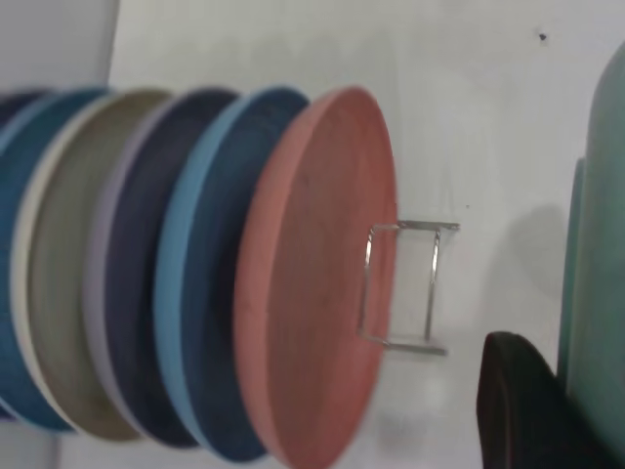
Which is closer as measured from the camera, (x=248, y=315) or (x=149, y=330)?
(x=248, y=315)

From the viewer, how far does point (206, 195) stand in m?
0.27

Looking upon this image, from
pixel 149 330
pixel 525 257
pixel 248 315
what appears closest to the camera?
pixel 248 315

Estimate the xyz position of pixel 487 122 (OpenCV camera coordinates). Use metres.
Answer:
(0.117, -0.083, 0.417)

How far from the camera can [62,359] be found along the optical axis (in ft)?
0.98

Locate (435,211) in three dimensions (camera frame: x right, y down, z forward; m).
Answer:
(0.082, -0.021, 0.422)

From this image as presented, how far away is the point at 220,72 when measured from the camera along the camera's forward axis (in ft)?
1.58

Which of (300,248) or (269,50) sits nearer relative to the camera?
(300,248)

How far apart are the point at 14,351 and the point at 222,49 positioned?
0.29m

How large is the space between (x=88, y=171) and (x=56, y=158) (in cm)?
3.2

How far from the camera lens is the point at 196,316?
278 millimetres

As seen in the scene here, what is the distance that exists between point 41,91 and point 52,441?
0.29 metres

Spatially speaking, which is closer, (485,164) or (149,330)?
(149,330)

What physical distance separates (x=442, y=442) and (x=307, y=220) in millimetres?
196

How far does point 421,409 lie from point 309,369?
12.2 centimetres

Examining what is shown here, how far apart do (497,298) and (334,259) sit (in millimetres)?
125

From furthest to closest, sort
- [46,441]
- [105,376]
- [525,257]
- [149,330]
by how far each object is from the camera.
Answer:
1. [46,441]
2. [525,257]
3. [149,330]
4. [105,376]

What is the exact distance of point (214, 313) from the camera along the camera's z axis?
0.30m

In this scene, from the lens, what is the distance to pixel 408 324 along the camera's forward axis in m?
0.42

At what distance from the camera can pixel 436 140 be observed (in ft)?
1.40

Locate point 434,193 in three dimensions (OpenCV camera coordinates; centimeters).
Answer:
(8.1, -3.4, 42.3)

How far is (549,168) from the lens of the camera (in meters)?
0.40

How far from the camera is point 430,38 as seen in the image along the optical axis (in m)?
0.43
